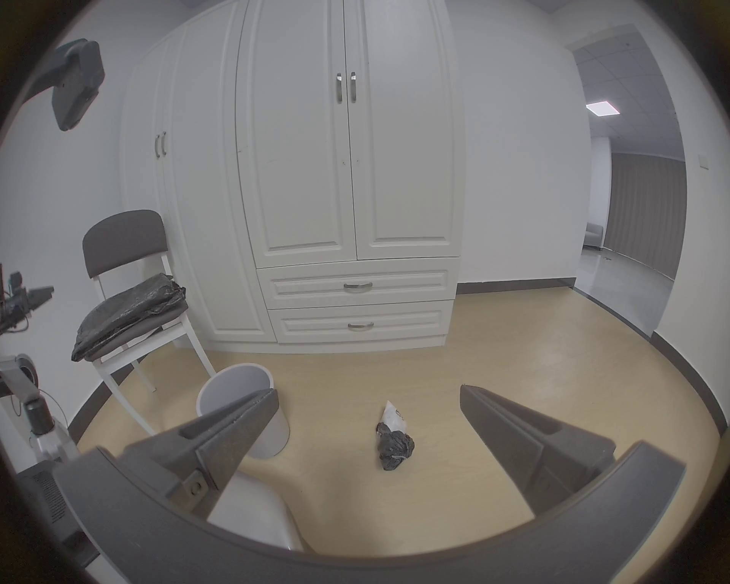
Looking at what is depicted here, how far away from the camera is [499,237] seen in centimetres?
121.7

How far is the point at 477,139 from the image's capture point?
942 mm

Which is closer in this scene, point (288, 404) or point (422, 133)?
point (422, 133)

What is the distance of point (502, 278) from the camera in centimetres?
136.1

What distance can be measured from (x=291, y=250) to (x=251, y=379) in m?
0.464

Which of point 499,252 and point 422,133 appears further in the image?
point 499,252

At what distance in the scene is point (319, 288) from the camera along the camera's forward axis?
2.478ft

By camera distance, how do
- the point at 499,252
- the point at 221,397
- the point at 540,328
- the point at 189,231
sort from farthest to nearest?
the point at 499,252 → the point at 540,328 → the point at 189,231 → the point at 221,397

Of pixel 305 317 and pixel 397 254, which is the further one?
pixel 305 317

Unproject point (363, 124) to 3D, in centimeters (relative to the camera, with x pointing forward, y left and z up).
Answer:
(51.0, 0.4, 54.0)

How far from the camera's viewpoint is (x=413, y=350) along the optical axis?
913mm

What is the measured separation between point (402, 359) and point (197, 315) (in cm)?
103.9

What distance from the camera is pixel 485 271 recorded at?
1.335 m

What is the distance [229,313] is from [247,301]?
13.1 centimetres

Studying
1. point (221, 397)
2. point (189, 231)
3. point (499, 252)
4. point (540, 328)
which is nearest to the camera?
point (221, 397)

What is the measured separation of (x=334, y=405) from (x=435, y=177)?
0.880 m

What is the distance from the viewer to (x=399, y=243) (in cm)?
68.9

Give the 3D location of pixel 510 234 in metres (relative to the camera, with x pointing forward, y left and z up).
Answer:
(1.206, -1.068, 0.435)

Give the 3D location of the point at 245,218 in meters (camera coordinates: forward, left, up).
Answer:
(0.626, 0.437, 0.273)

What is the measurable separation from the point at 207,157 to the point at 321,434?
106.3 cm

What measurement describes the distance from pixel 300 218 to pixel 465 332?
0.985 meters

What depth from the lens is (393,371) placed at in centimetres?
80.2

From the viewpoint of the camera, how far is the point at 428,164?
569 millimetres
